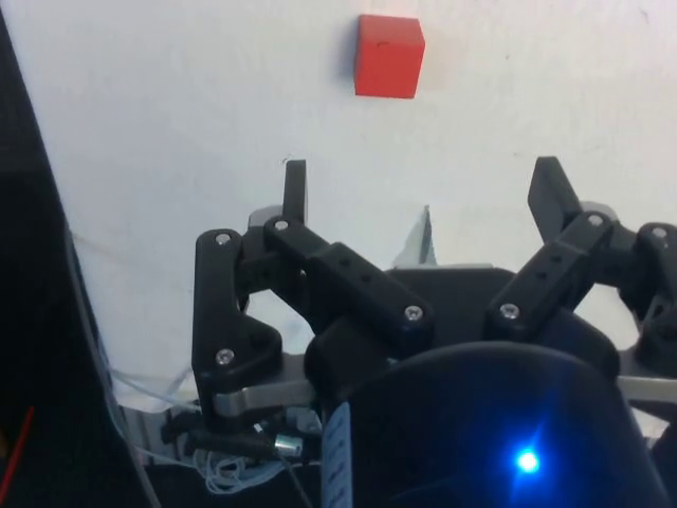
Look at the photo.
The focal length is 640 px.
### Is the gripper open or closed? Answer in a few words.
It is open.

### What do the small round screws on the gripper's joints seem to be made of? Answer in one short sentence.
They seem to be made of metal.

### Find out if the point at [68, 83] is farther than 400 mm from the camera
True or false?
true

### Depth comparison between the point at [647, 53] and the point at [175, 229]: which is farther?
point at [175, 229]

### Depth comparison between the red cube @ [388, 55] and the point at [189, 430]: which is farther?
point at [189, 430]

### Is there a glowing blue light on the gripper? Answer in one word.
Yes

